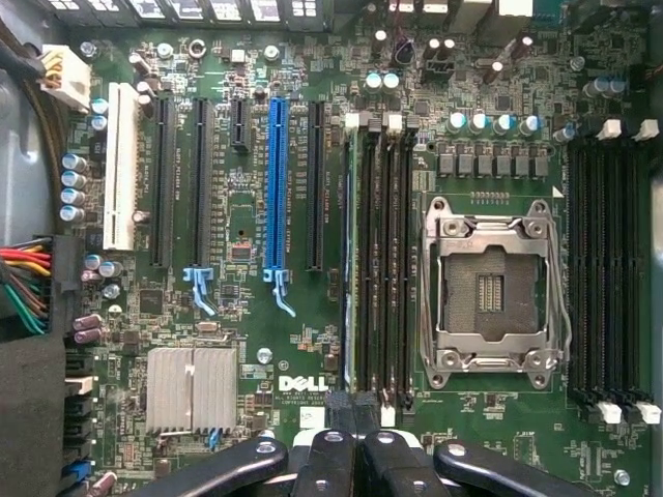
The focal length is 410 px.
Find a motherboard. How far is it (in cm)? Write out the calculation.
Position in the image: (365, 207)
Opposite edges: (86, 255), (643, 247)
Size in the image = √((643 − 86)² + (255 − 247)²) = 557 px
Actual size ≈ 30.8 cm
Distance = focal length × actual size / size in the image = 410 × 30.8 / 557 = 22.7 cm
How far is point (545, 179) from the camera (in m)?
0.23
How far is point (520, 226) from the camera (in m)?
0.23
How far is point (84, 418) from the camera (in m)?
0.21
